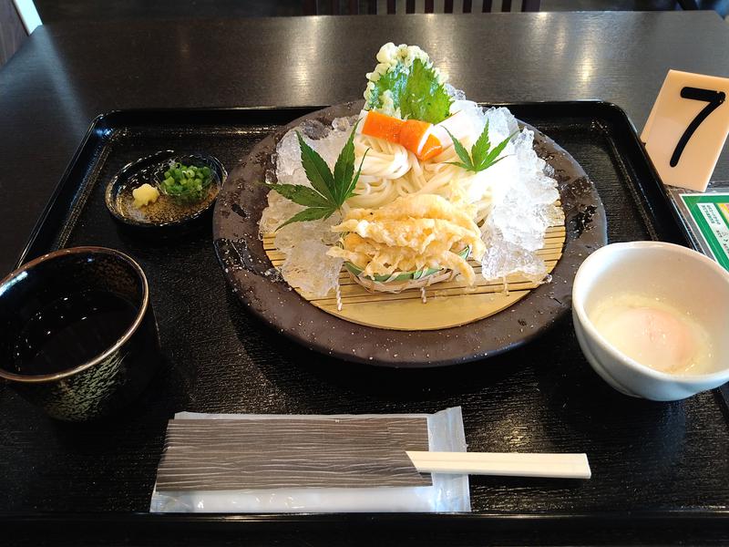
Q: Estimate the speckled stone platter at (374, 339)'s real width, not how big it looks in the image.
A: Approximately 9.1 inches.
Q: The chopstick at (503, 463) — depth?
A: Approximately 17.1 inches.
Q: Find the depth of the bamboo mat at (438, 294).
A: Approximately 20.0 inches.
Q: how long is the tempura piece at (409, 236) actually, not in the image
A: Approximately 3.9 inches.
